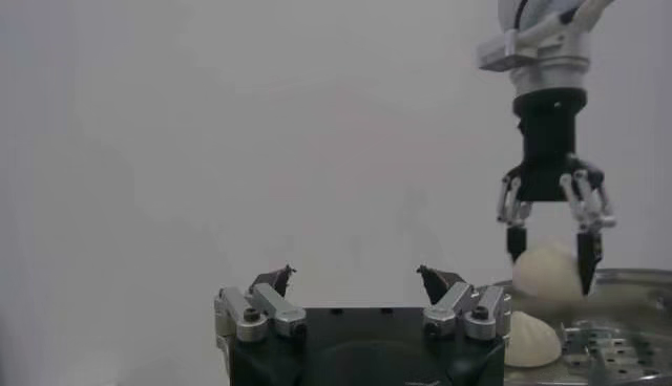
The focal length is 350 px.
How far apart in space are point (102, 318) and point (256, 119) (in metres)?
0.50

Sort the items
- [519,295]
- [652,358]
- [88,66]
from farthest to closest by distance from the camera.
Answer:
[88,66] > [519,295] > [652,358]

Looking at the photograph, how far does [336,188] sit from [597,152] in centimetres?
51.5

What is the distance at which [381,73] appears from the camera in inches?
27.06

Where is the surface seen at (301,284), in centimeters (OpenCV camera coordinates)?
(-7.1, 17.8, 68.1)

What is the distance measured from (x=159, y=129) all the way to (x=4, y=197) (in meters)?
0.33

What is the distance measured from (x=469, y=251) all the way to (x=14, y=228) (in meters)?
0.89

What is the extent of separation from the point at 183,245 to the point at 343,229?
321 mm

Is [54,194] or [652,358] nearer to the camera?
[652,358]

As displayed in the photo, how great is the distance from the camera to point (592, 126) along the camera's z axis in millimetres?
669

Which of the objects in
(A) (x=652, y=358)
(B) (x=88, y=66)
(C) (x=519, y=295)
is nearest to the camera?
(A) (x=652, y=358)

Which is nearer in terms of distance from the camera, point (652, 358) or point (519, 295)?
point (652, 358)

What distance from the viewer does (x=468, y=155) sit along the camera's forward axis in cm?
67.3

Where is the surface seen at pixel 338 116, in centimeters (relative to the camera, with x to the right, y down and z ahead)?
(0.2, -15.4, 68.6)

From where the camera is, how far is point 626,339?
38.8cm

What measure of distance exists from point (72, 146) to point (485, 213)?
0.82 meters

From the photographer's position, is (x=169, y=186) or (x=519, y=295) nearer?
(x=519, y=295)

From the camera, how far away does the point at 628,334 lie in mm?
394

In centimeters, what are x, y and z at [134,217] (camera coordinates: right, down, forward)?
(-40.3, 4.6, 68.2)

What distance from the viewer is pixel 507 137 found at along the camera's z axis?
672 mm

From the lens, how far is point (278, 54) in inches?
27.07

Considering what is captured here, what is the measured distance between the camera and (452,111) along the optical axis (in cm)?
68.1

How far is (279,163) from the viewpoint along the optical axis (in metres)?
0.69
